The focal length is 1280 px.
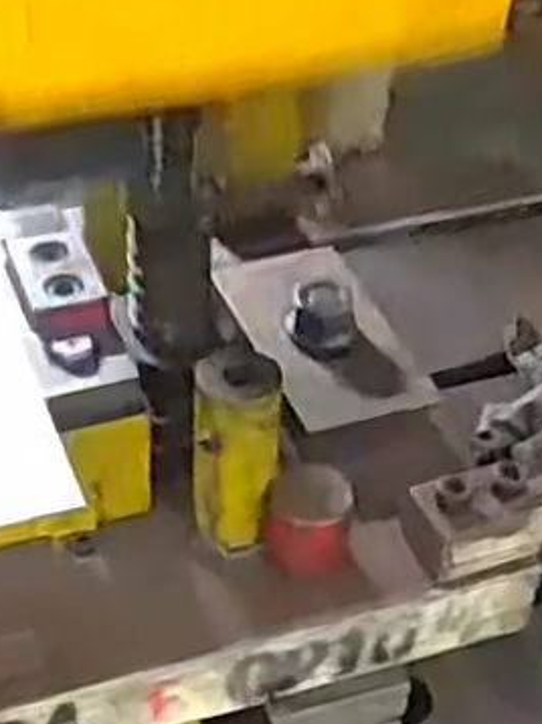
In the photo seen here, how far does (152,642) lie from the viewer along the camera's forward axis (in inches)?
23.32

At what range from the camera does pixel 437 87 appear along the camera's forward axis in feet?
3.931

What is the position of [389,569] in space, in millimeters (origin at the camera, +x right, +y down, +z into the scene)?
(59, 103, 631)

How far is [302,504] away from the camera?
24.12 inches

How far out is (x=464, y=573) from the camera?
0.612 m

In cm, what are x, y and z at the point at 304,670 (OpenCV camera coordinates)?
(1.7, 15.2, 61.9)

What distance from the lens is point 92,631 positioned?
592mm

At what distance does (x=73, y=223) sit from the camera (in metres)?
0.697

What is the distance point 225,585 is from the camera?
24.15 inches

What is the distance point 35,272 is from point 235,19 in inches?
16.53

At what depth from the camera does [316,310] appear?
0.728 meters

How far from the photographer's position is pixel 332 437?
704 mm

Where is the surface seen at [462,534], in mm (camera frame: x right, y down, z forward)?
(92, 84, 620)
